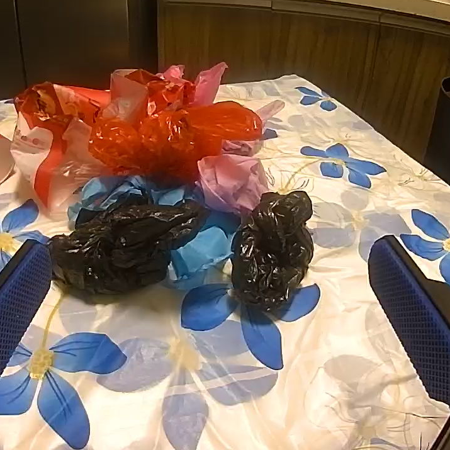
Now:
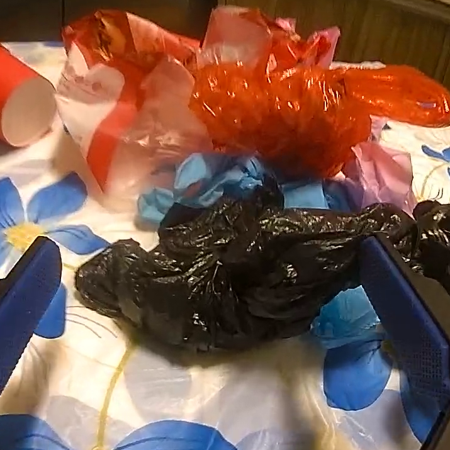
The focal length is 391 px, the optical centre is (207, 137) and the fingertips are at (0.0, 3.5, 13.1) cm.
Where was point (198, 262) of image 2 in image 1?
[90, 240]
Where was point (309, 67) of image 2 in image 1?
[168, 110]
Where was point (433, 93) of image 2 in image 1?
[249, 117]
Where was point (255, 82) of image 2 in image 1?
[128, 127]
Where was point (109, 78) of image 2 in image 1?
[43, 135]
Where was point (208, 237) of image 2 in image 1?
[98, 226]
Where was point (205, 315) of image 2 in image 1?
[95, 269]
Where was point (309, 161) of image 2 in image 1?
[171, 174]
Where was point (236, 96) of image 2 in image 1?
[113, 140]
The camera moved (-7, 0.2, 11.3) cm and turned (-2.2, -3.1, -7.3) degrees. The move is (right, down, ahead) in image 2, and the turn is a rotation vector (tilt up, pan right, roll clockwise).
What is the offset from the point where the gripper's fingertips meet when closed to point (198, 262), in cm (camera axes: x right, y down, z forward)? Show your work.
Match in image 1: (90, 240)
Lens distortion: too large to triangulate
Depth ≈ 13.9 cm
Right of the camera ≈ -0.3 cm
Down from the camera ≈ 4.6 cm
Offset = (right, down, depth) - fingertips = (-0.3, 4.6, 13.9) - (0.0, 3.5, 13.1) = (-0.3, 1.1, 0.8) cm
Between the fingers? maybe
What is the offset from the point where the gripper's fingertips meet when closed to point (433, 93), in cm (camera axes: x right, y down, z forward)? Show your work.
Match in image 1: (249, 117)
Lens distortion: too large to triangulate
Depth ≈ 17.8 cm
Right of the camera ≈ 11.8 cm
Down from the camera ≈ -2.3 cm
Offset = (right, down, depth) - fingertips = (11.8, -2.3, 17.8) - (0.0, 3.5, 13.1) = (11.8, -5.8, 4.7) cm
Between the fingers? no
